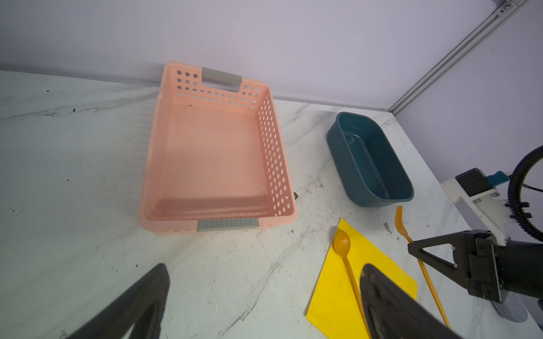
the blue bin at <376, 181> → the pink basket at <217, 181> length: 423 mm
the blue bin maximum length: 250 mm
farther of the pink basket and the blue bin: the blue bin
